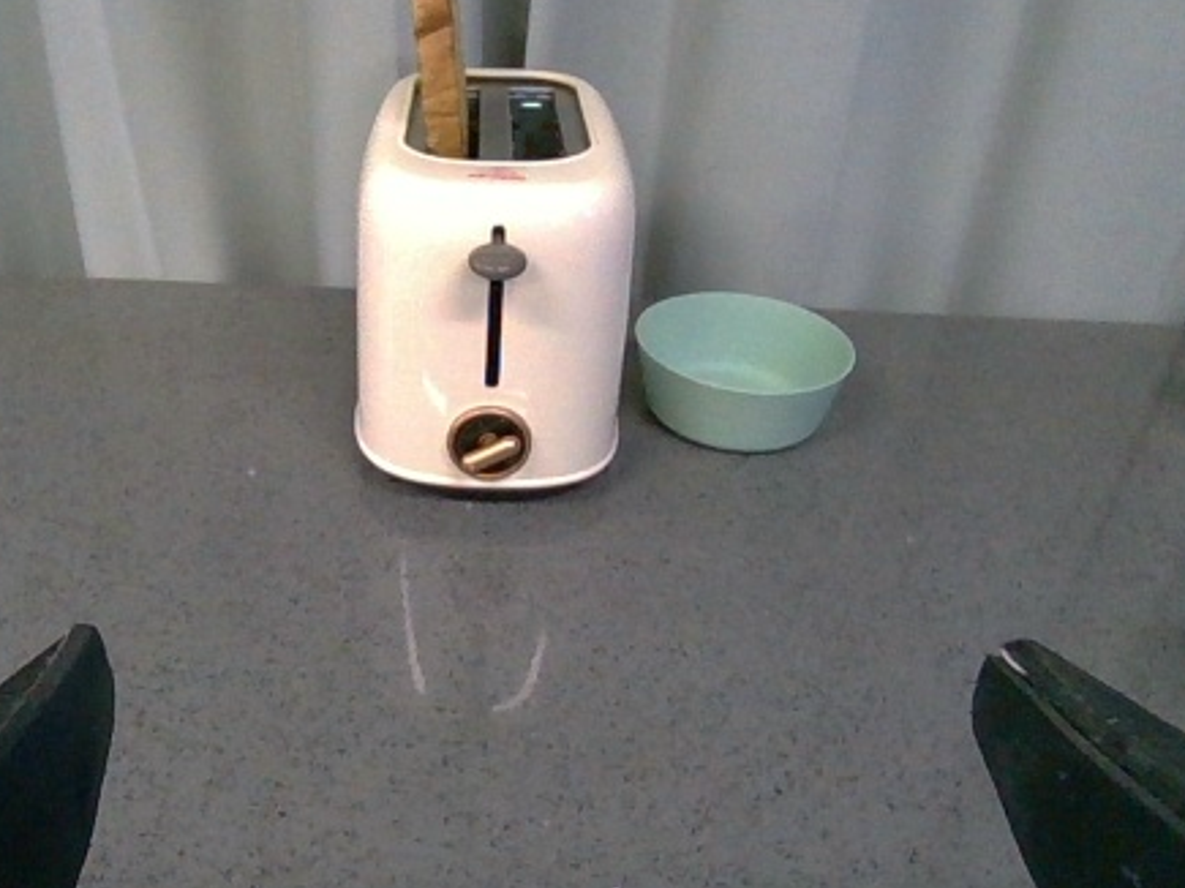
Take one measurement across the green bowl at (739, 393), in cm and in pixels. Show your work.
Real size: about 11.7 cm
Edge pixels: (644, 371), (848, 371)
Apparent size = 848 - 644 = 204 px
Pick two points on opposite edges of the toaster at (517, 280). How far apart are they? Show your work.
Real size: about 12.1 cm
Edge pixels: (357, 278), (627, 282)
Apparent size = sqrt((627 - 357)^2 + (282 - 278)^2) = 270 px
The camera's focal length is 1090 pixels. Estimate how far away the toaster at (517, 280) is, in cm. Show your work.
Depth = focal length * real size / apparent size = 1090 * 12.1 / 270 = 48.8 cm
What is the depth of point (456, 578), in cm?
49.6
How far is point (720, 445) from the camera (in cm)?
59.0
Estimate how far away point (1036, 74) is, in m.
0.67
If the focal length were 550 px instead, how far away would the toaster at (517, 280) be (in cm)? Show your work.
Depth = focal length * real size / apparent size = 550 * 12.1 / 270 = 24.6 cm
